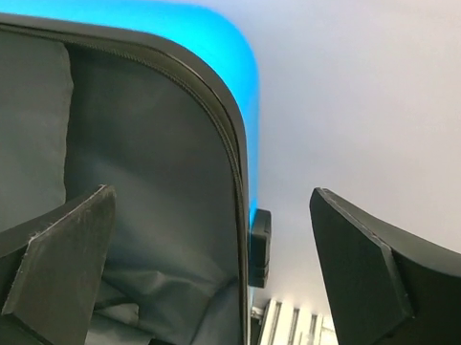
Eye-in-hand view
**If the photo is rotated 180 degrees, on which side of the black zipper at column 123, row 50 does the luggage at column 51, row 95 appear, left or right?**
right

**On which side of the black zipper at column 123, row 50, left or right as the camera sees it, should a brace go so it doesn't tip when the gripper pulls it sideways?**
right

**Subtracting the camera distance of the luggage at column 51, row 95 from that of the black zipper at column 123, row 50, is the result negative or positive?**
negative

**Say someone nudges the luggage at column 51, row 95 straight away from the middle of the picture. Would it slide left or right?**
left

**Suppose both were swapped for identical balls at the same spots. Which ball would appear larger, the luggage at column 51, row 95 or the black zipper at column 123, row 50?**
the black zipper

